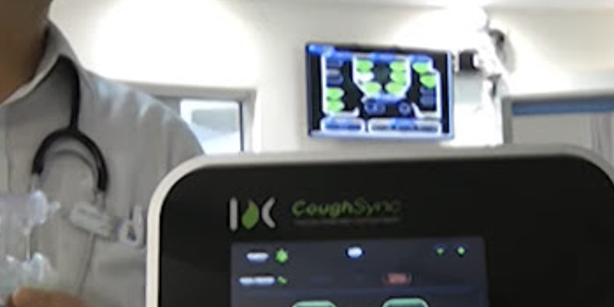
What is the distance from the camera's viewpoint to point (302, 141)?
5.77 metres

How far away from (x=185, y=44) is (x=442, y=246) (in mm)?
4111

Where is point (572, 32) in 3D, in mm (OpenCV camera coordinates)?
(1345, -617, 6088)

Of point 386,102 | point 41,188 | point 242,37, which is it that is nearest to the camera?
point 41,188

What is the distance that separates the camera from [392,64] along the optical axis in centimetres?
609

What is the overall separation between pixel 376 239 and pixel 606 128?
5830mm

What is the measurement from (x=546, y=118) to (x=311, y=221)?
5.83 m

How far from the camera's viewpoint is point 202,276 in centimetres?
74

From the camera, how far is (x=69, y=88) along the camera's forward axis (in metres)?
1.02

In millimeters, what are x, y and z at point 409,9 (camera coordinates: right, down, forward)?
(503, -708, 5828)

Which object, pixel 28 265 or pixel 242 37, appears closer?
pixel 28 265

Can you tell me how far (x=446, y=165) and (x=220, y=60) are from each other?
3.41 m

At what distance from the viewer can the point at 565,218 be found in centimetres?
76

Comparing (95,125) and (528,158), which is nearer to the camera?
(528,158)

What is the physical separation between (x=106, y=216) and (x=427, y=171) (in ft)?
0.92

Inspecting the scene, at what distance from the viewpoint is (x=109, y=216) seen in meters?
0.93

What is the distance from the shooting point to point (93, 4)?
2.83 m

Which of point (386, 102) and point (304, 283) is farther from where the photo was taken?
point (386, 102)

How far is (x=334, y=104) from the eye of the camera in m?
5.88

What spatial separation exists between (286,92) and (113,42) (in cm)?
274

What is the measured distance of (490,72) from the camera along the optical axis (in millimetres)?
6173

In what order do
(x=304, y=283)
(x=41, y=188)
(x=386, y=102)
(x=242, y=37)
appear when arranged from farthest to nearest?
(x=386, y=102) > (x=242, y=37) > (x=41, y=188) > (x=304, y=283)

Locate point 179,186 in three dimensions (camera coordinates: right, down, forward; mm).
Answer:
(-82, 22, 757)
